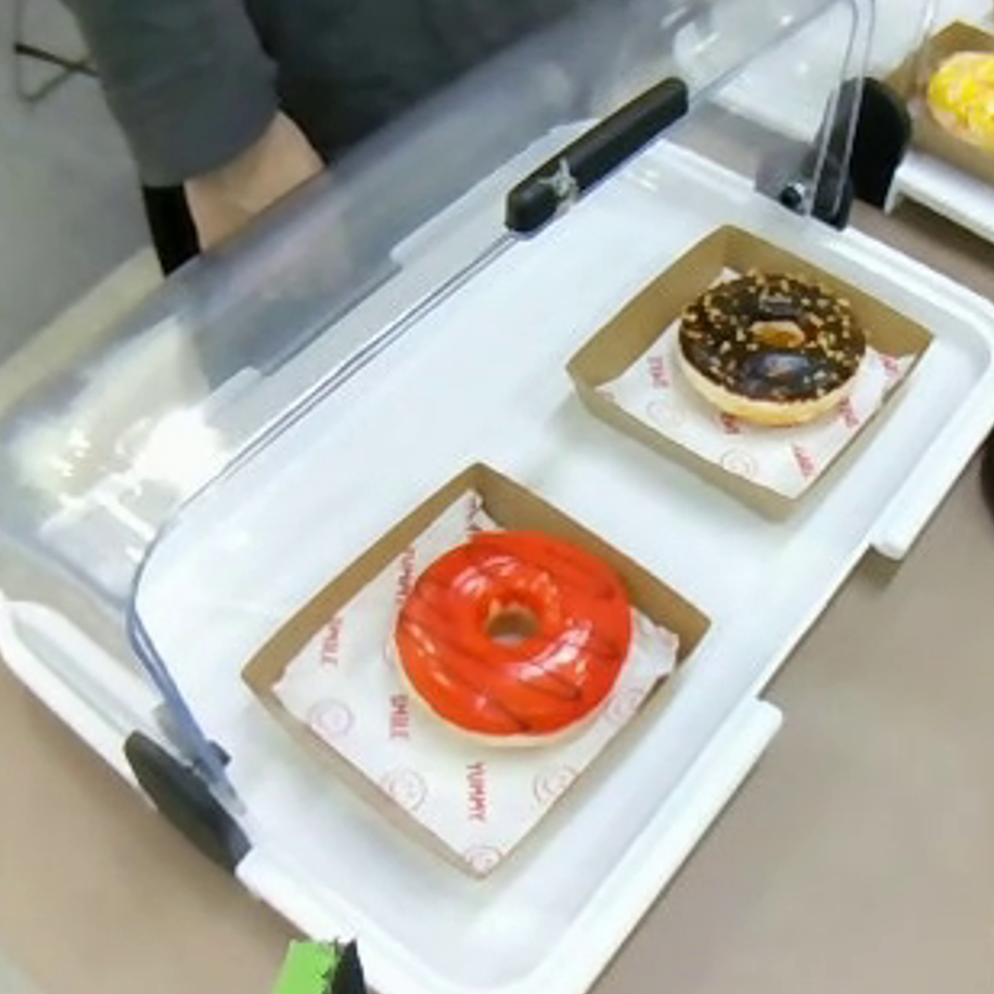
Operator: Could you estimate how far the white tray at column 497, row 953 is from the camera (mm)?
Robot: 418 mm.
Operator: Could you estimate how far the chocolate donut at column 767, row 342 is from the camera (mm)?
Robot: 563 mm.
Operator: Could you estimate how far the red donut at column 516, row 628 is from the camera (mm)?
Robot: 466 mm.
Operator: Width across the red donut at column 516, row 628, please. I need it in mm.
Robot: 89 mm.
